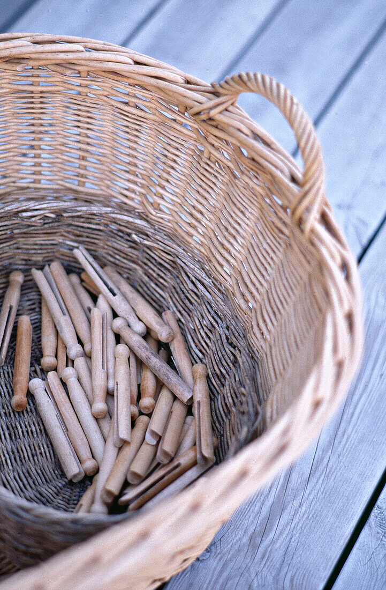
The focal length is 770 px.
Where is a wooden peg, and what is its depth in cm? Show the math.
Pixel: (98, 363)
Opposite edges: (97, 307), (99, 417)
Apparent span = sqrt((99 - 97)^2 + (417 - 307)^2) = 110 px
Actual span: about 10.1 cm
Distance = focal length * actual span / apparent span = 770 * 10.1 / 110 = 70.7 cm
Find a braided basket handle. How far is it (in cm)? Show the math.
Pixel: (301, 133)
Opposite edges: (250, 72), (321, 207)
Apparent span = sqrt((321 - 250)^2 + (207 - 72)^2) = 153 px
Actual span: about 10.6 cm
Distance = focal length * actual span / apparent span = 770 * 10.6 / 153 = 53.3 cm
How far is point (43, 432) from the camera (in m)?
0.698
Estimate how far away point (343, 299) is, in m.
0.520
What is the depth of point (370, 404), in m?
0.753
